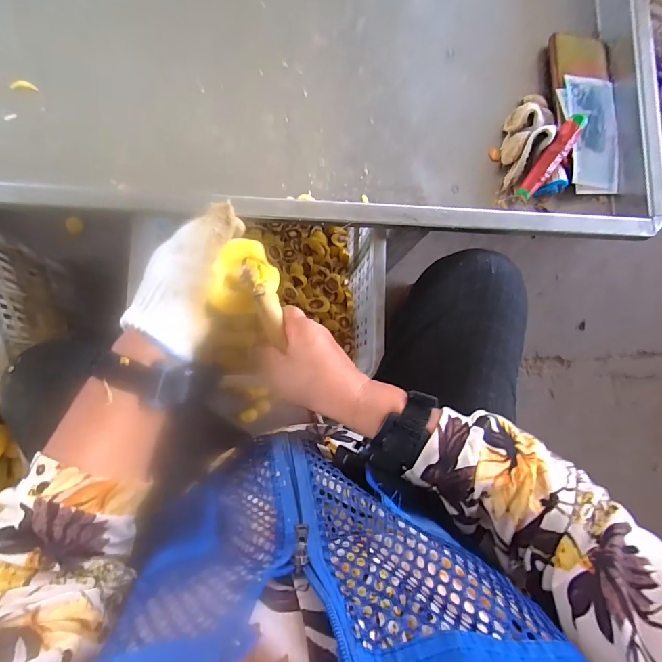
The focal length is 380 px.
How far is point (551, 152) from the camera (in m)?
0.447
